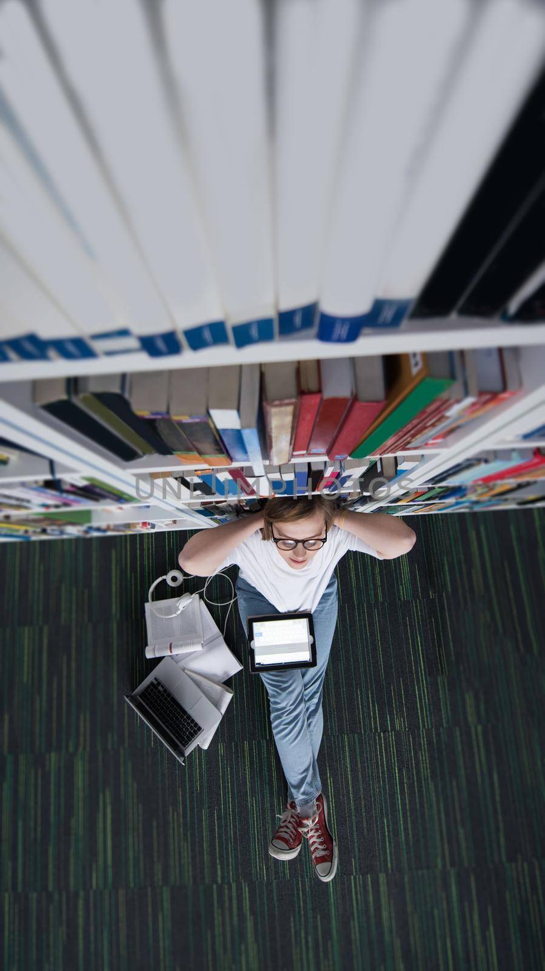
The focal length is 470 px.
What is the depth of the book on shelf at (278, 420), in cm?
74.1
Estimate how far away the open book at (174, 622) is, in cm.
217.8
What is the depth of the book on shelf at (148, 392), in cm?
73.1
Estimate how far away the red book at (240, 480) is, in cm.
132.8
